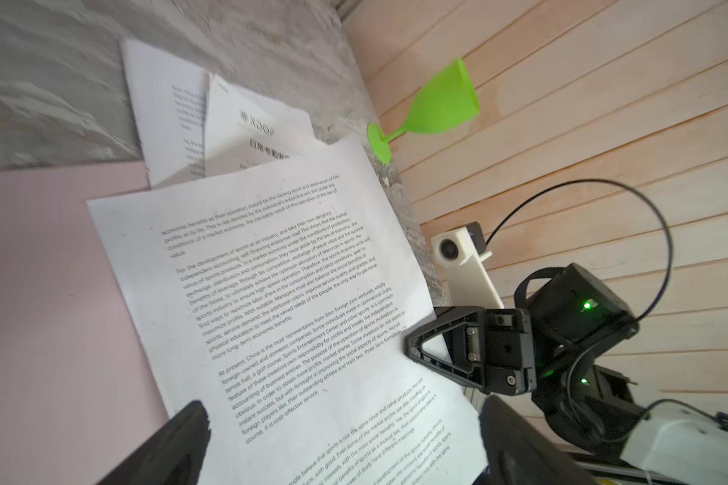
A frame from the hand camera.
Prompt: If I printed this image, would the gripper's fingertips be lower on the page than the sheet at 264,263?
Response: Yes.

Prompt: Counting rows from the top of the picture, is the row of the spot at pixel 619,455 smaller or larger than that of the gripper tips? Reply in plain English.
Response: The row number is larger for the spot at pixel 619,455.

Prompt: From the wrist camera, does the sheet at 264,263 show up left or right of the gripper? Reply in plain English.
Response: Left for the sheet at 264,263.

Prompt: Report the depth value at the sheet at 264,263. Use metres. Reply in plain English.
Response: Approximately 0.224 metres.

